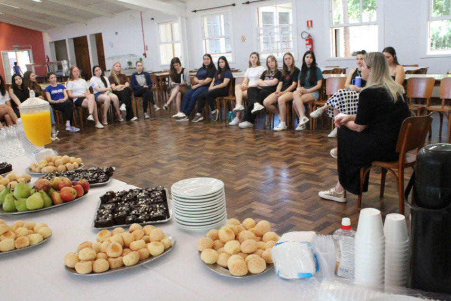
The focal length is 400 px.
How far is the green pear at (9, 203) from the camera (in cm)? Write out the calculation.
Endpoints: (9, 193), (9, 211)
Physical size ≈ 7.6 cm
Apparent size = 211 - 193 = 18 px
Distance = focal length * physical size / apparent size = 400 * 7.6 / 18 = 168.9 cm
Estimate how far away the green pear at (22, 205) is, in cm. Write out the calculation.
Endpoints: (21, 198), (21, 211)
Physical size ≈ 5.6 cm
Apparent size = 211 - 198 = 13 px
Distance = focal length * physical size / apparent size = 400 * 5.6 / 13 = 172.3 cm
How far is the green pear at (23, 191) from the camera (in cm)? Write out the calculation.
Endpoints: (14, 190), (31, 190)
Physical size ≈ 7.4 cm
Apparent size = 31 - 14 = 17 px
Distance = focal length * physical size / apparent size = 400 * 7.4 / 17 = 174.1 cm
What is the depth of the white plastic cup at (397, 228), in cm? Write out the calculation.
Endpoints: (396, 213), (396, 243)
Physical size ≈ 7.2 cm
Apparent size = 243 - 213 = 30 px
Distance = focal length * physical size / apparent size = 400 * 7.2 / 30 = 96.0 cm
